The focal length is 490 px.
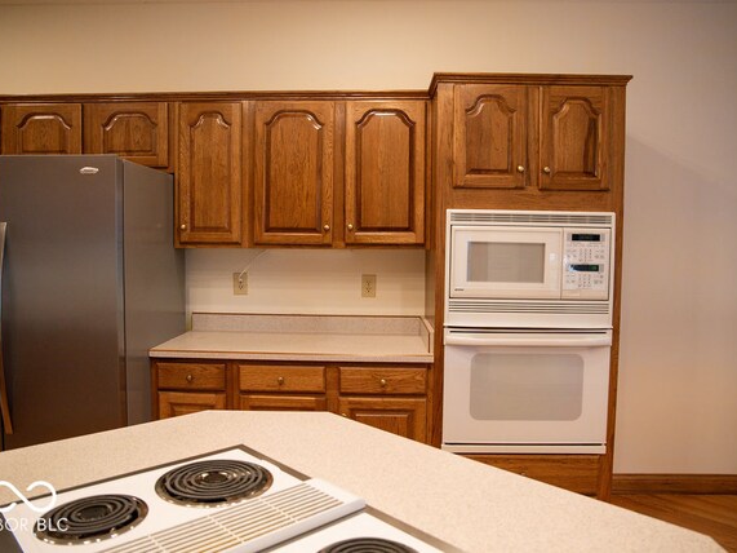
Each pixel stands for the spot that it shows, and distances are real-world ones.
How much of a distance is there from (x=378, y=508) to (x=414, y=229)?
1.86 meters

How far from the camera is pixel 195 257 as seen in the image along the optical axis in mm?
2910

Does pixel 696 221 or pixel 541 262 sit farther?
pixel 696 221

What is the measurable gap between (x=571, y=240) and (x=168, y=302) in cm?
204

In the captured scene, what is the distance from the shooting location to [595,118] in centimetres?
223

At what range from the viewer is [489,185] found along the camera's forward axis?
7.37 ft

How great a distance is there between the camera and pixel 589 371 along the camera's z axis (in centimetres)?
225

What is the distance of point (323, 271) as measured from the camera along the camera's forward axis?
9.48 feet

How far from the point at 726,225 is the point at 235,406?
9.27ft

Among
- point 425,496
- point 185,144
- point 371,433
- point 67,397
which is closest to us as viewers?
point 425,496

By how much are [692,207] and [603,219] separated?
3.10 ft

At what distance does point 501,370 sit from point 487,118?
1.15 metres

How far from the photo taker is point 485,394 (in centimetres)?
226

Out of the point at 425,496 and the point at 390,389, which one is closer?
the point at 425,496

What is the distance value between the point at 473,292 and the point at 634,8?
1.93 metres

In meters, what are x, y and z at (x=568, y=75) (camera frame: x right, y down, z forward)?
(0.89, -0.89, 2.20)

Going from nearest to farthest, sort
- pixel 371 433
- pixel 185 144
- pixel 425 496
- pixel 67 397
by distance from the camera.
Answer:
pixel 425 496, pixel 371 433, pixel 67 397, pixel 185 144

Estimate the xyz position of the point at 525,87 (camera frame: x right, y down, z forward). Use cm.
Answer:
(71, -85, 224)

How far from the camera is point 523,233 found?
7.31 ft

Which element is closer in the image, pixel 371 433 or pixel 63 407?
pixel 371 433

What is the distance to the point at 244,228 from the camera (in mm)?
2576

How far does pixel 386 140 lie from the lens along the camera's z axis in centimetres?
252

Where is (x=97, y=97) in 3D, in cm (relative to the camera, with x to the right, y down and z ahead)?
(-142, -94, 257)
